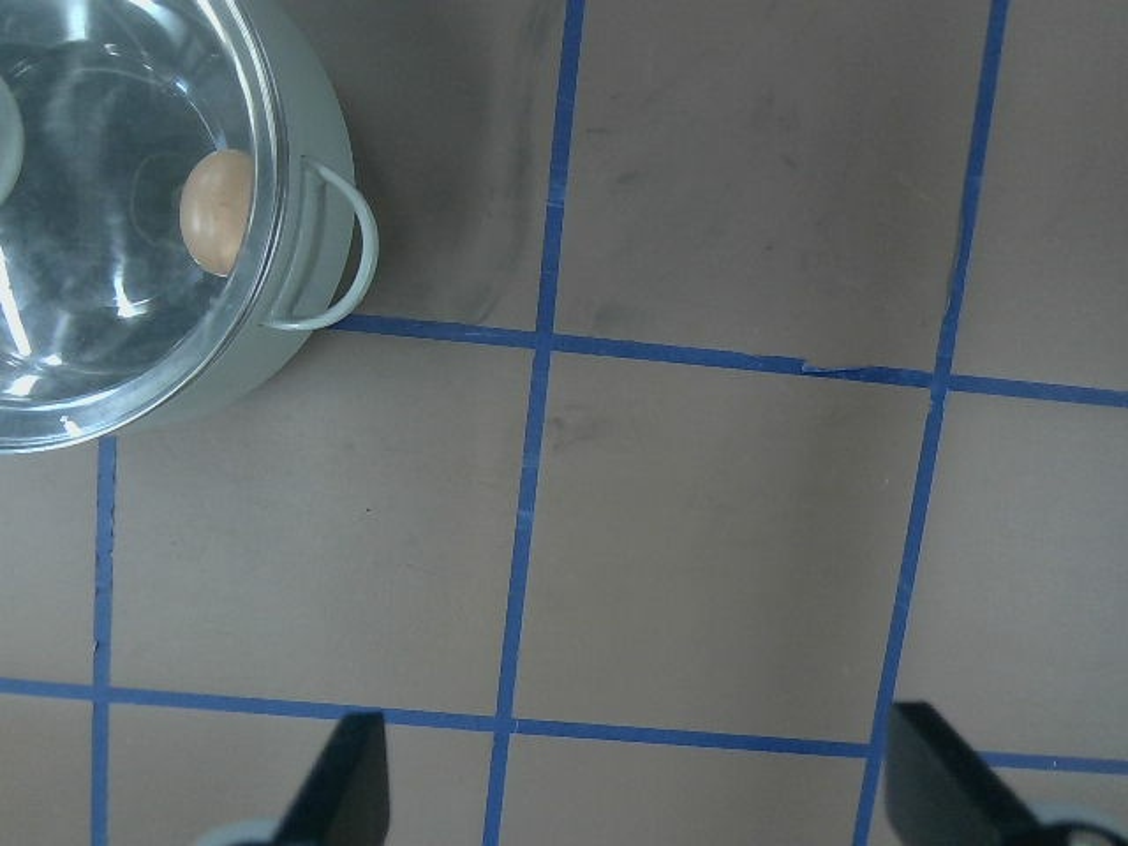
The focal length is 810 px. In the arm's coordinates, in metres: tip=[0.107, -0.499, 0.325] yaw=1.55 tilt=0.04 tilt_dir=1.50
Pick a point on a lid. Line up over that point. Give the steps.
Lid: at (124, 92)
Going straight down, the gripper lands at: (570, 469)
Error right in the image ≈ -0.221 m
Error up in the image ≈ 0.204 m
Image right, in the arm's axes = (cos(yaw), sin(yaw)) = (cos(1.55), sin(1.55)) = (0.021, 1.000)
Image up, in the arm's axes = (-sin(yaw), cos(yaw)) = (-1.000, 0.021)
Move = error right × image right + error up × image up = -0.221 × (0.021, 1.000) + 0.204 × (-1.000, 0.021) = (-0.209, -0.217) m
Goal = tip + move = (0.107, -0.499) + (-0.209, -0.217) = (-0.102, -0.716) m
Distance to move = √((-0.209)² + (-0.217)²) = 0.301 m
Lined up already (within 0.02 m)? 0.301 ≥ 0.02, so no
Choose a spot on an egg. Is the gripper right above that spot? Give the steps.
Egg: at (217, 194)
Going straight down, the gripper lands at: (570, 469)
Error right in the image ≈ -0.166 m
Error up in the image ≈ 0.148 m
Image right, in the arm's axes = (cos(yaw), sin(yaw)) = (cos(1.55), sin(1.55)) = (0.021, 1.000)
Image up, in the arm's axes = (-sin(yaw), cos(yaw)) = (-1.000, 0.021)
Move = error right × image right + error up × image up = -0.166 × (0.021, 1.000) + 0.148 × (-1.000, 0.021) = (-0.151, -0.163) m
Goal = tip + move = (0.107, -0.499) + (-0.151, -0.163) = (-0.044, -0.662) m
Distance to move = √((-0.151)² + (-0.163)²) = 0.222 m
Lined up (within 0.02 m)? 0.222 ≥ 0.02, so no
